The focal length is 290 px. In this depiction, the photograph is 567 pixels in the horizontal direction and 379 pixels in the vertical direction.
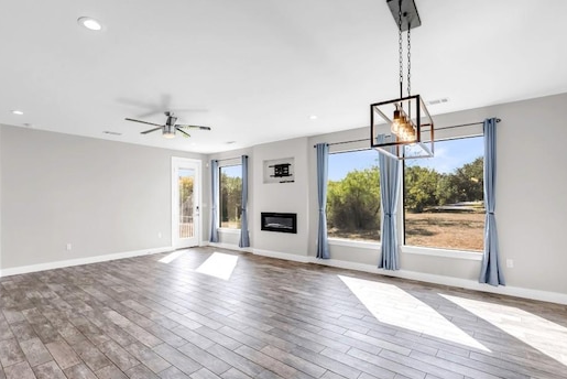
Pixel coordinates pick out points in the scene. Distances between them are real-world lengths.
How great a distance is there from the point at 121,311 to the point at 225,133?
3.88 m

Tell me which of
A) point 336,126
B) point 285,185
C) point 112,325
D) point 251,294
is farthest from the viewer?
point 285,185

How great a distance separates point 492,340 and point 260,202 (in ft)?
17.5

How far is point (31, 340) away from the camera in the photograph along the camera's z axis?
2.67 metres

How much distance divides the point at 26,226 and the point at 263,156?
5.16m

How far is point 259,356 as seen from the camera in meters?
2.57

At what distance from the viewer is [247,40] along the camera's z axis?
2.60 metres

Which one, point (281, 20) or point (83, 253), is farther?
point (83, 253)

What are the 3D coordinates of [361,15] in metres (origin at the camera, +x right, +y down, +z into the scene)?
(0.58, -1.32, 2.33)

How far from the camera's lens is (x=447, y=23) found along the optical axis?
251 centimetres

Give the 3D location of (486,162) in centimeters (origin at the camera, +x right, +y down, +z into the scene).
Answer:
(306, -40, 472)

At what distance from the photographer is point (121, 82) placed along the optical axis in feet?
11.0

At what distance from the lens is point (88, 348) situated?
258 cm

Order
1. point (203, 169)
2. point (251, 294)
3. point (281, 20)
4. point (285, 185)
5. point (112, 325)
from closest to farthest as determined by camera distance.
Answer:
point (281, 20) < point (112, 325) < point (251, 294) < point (285, 185) < point (203, 169)

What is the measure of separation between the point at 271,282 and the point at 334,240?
1.95 metres

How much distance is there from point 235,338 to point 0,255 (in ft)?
16.5

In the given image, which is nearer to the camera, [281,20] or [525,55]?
[281,20]

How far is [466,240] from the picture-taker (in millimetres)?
5022

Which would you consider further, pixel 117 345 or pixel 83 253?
pixel 83 253

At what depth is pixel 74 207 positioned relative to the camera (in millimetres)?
5825

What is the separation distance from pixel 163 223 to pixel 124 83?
486cm

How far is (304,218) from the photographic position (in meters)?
6.64

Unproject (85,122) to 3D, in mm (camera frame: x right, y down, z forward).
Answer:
(-3582, -1193, 5001)
